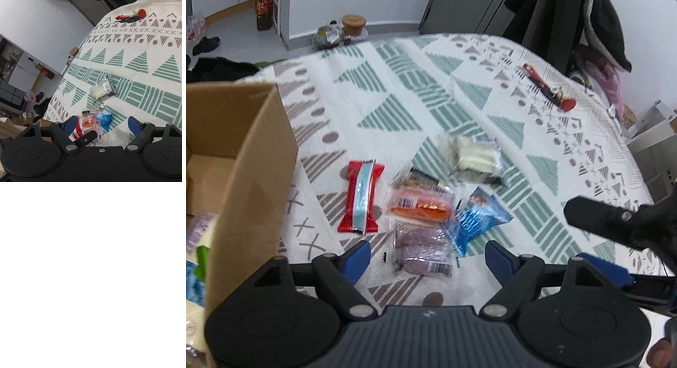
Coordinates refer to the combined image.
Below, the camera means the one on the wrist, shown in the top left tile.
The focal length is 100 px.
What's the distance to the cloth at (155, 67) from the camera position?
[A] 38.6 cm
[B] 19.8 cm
B
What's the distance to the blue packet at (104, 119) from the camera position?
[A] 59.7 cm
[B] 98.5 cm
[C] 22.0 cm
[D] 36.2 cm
C
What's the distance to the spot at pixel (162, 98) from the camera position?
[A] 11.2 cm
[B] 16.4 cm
B
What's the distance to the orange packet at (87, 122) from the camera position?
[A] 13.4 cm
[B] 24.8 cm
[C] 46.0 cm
B
